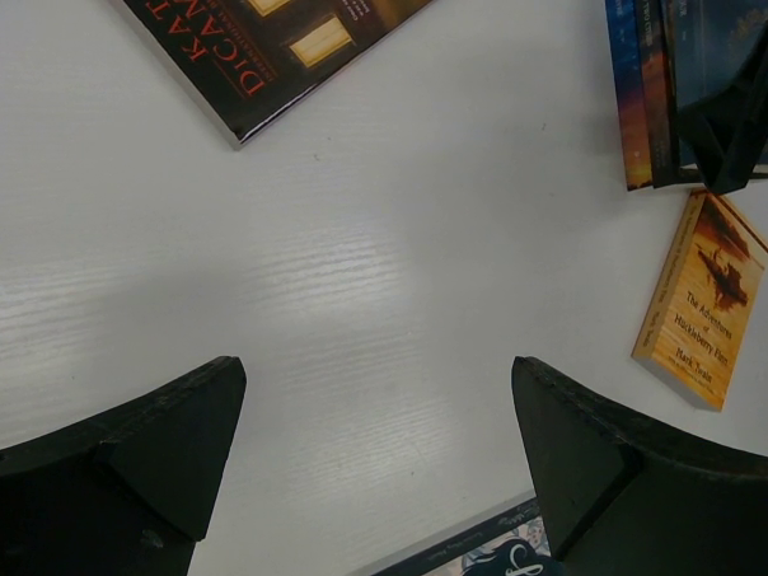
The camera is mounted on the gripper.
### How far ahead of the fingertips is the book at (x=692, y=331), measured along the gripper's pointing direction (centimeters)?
16.9

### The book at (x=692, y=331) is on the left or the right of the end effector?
right

